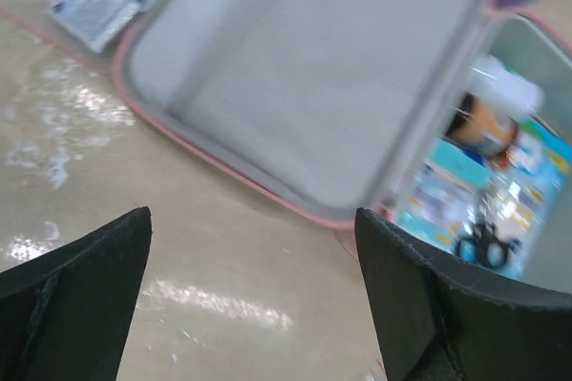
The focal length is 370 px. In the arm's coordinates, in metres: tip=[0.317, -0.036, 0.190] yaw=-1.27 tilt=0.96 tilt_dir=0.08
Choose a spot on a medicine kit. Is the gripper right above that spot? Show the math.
Medicine kit: pixel (306, 53)
Spot straight below the gripper: (198, 200)
Error right in the picture ≈ 0.069 m
Error up in the picture ≈ 0.111 m
Picture right, in the arm's axes = (cos(yaw), sin(yaw)) = (cos(-1.27), sin(-1.27)) = (0.296, -0.955)
Picture up, in the arm's axes = (-sin(yaw), cos(yaw)) = (0.955, 0.296)
Move = error right · picture right + error up · picture up = 0.069 · (0.296, -0.955) + 0.111 · (0.955, 0.296) = (0.126, -0.033) m
Target = tip + move = (0.317, -0.036) + (0.126, -0.033) = (0.443, -0.069) m
Length of the move = √(0.126² + (-0.033)²) = 0.130 m
Lined up (within 0.02 m)? 0.130 ≥ 0.02, so no
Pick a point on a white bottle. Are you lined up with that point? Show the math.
White bottle: pixel (518, 98)
Spot straight below the gripper: (198, 200)
Error right in the picture ≈ 0.290 m
Error up in the picture ≈ 0.097 m
Picture right, in the arm's axes = (cos(yaw), sin(yaw)) = (cos(-1.27), sin(-1.27)) = (0.296, -0.955)
Picture up, in the arm's axes = (-sin(yaw), cos(yaw)) = (0.955, 0.296)
Move = error right · picture right + error up · picture up = 0.290 · (0.296, -0.955) + 0.097 · (0.955, 0.296) = (0.178, -0.248) m
Target = tip + move = (0.317, -0.036) + (0.178, -0.248) = (0.495, -0.284) m
Length of the move = √(0.178² + (-0.248)²) = 0.305 m
Lined up (within 0.02 m)? 0.305 ≥ 0.02, so no
